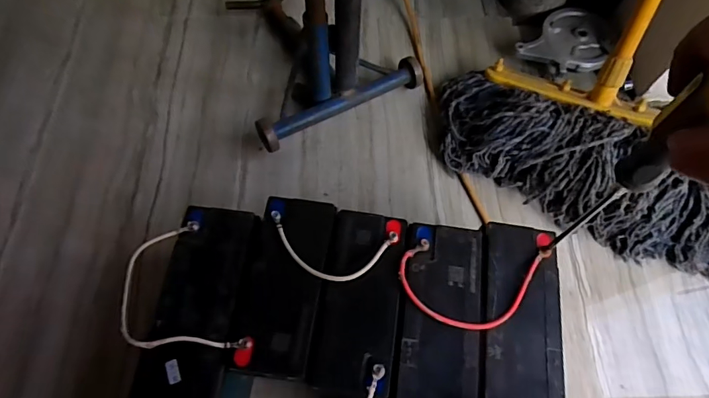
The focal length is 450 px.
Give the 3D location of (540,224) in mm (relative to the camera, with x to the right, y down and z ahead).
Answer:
(268, 37, 643)

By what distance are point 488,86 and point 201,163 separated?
1.506 feet

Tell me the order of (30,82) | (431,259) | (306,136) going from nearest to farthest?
(431,259) < (306,136) < (30,82)

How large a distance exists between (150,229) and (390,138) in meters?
0.379

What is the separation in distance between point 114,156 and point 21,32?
1.342 feet

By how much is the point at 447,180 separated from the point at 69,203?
1.846 feet

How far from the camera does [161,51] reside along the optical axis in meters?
0.779

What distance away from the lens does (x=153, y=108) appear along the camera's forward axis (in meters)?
0.724

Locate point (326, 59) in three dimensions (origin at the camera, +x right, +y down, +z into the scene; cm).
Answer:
(-3.9, -19.8, 63.4)

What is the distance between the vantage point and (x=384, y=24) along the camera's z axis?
808mm

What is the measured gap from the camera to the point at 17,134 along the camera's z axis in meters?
0.734

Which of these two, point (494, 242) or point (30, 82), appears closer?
point (494, 242)

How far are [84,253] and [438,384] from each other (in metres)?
0.498

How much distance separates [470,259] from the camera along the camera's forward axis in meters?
0.449

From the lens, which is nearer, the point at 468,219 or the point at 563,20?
the point at 468,219

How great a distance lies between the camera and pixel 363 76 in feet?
2.510

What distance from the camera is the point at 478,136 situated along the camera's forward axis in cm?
65.2

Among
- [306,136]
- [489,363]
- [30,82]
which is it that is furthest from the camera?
[30,82]

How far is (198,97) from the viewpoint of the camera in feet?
2.427

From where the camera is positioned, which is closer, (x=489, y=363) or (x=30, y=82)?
(x=489, y=363)

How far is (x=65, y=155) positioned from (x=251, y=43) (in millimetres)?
353

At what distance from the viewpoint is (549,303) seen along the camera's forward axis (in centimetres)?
43.3

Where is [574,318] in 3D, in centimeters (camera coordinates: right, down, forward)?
(29.4, 16.0, 59.5)
